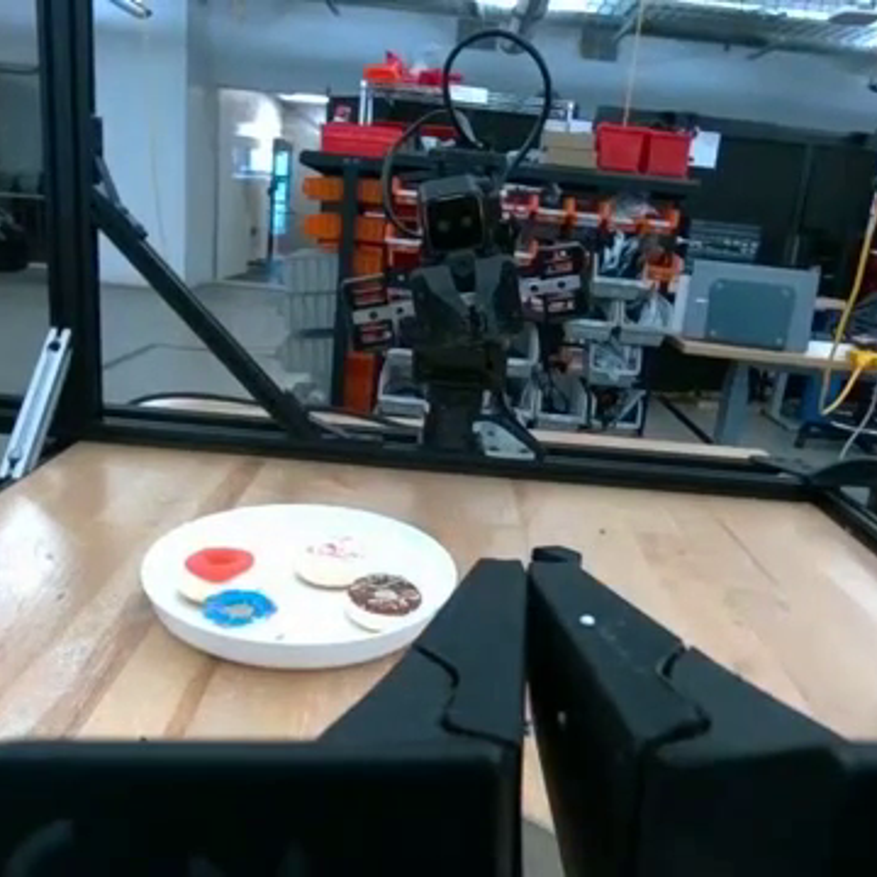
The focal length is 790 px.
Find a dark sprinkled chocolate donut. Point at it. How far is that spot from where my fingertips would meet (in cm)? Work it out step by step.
Where the fingertips would meet: pixel (522, 575), depth ≈ 10.9 cm
Dark sprinkled chocolate donut: pixel (383, 593), depth ≈ 48.0 cm
Forward = object depth - fingertip depth = 48.0 - 10.9 = 37.1 cm
Right of the fingertips ≈ -4.8 cm
Down from the fingertips ≈ 7.4 cm
Total distance = sqrt(forward^2 + right^2 + down^2) = sqrt(37.1^2 + (-4.8)^2 + 7.4^2) = 38.1 cm
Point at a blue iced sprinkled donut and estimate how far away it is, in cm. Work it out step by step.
Location: (237, 607)
Edges: (203, 609), (274, 609)
Size in pixels = 274 - 203 = 71 px
True size ≈ 3.9 cm
Distance = focal length * true size / size in pixels = 790 * 3.9 / 71 = 43.4 cm
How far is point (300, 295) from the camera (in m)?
2.781
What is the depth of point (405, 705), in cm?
6.3
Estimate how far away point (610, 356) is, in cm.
219.5
